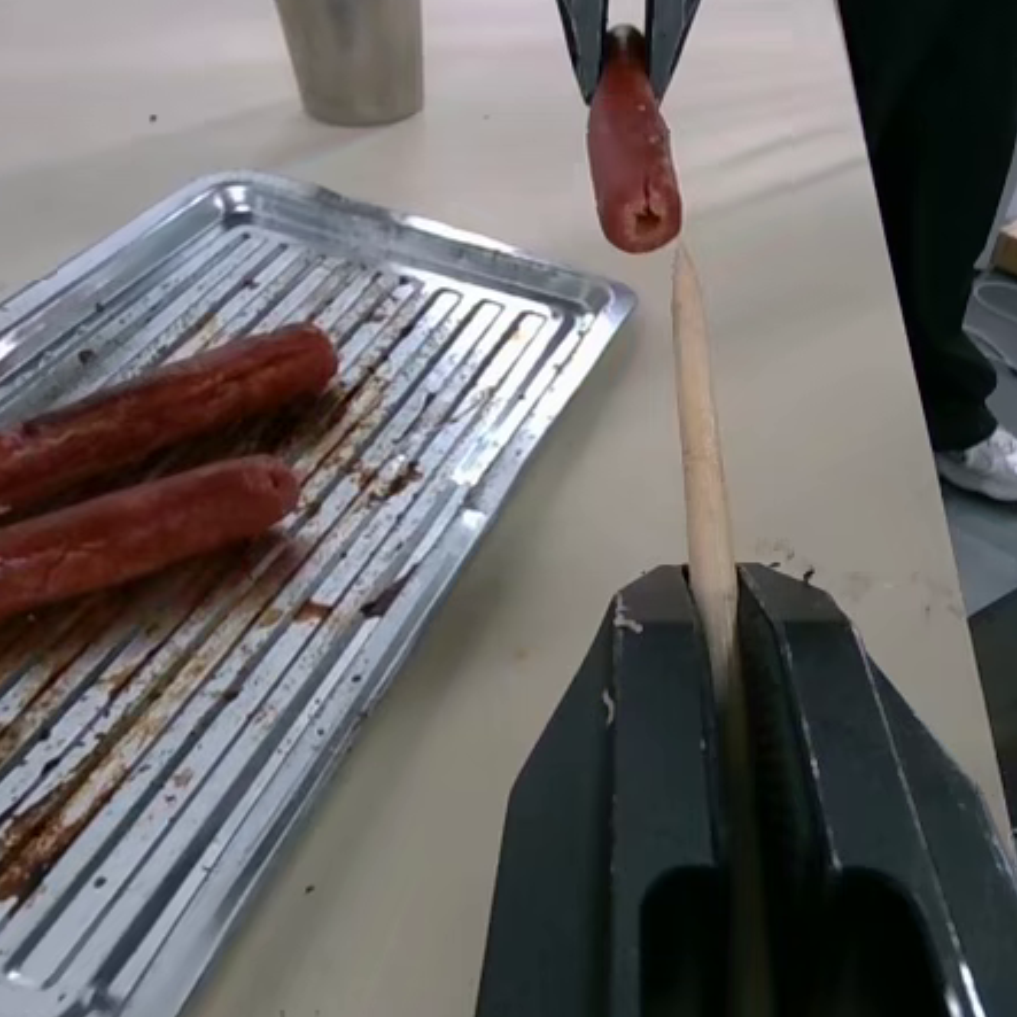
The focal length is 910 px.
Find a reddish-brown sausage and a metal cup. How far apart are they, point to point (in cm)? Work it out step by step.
Reddish-brown sausage: at (616, 111), depth ≈ 15.2 cm
Metal cup: at (352, 37), depth ≈ 33.0 cm
Offset across the image ≈ 15.2 cm
Depth offset = 33.0 - 15.2 = 17.8 cm
Distance = sqrt(offset across the image^2 + depth offset^2) = sqrt(15.2^2 + 17.8^2) = 23.4 cm
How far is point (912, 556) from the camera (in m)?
0.203
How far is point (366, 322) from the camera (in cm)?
24.7
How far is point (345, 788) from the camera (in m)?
0.154
